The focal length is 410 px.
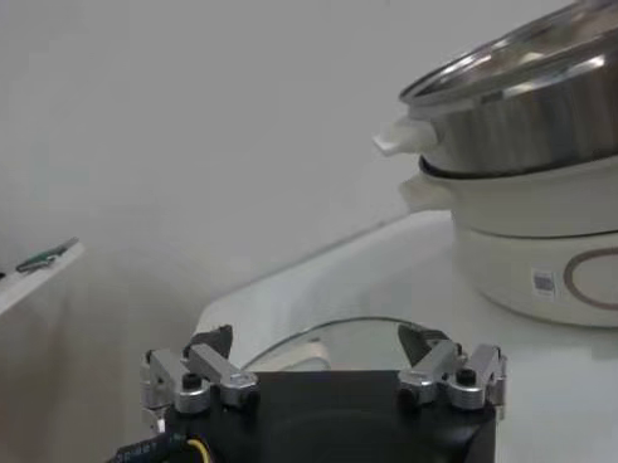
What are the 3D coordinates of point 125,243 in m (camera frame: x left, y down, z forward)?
(0.329, 0.021, 0.726)

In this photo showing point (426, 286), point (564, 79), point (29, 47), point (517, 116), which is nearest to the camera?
point (564, 79)

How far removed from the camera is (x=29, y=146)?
0.665 meters

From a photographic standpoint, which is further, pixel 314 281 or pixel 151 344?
pixel 151 344

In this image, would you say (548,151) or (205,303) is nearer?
(548,151)

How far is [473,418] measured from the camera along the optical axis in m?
0.142

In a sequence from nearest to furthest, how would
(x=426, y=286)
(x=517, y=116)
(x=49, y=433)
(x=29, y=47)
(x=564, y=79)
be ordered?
1. (x=564, y=79)
2. (x=517, y=116)
3. (x=426, y=286)
4. (x=29, y=47)
5. (x=49, y=433)

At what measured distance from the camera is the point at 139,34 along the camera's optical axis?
61.9 cm

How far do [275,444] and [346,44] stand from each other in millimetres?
623

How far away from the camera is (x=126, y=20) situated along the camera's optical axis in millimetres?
613

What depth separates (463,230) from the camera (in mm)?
396

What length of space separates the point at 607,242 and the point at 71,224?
75.4 centimetres

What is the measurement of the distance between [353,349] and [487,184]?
0.224 meters

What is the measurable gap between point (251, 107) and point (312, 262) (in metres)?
0.275

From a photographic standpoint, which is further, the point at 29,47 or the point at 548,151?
the point at 29,47

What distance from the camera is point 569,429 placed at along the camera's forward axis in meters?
0.273

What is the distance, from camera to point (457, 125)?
319 mm

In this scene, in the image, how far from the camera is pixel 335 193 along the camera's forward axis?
2.340ft

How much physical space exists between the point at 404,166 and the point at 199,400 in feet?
2.012

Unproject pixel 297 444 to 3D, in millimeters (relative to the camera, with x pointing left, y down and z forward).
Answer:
(4, 67, 129)

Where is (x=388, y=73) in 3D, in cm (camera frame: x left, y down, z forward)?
(-12.4, -24.7, 65.4)

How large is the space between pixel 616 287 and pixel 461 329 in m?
0.138

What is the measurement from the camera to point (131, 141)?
67.0 centimetres
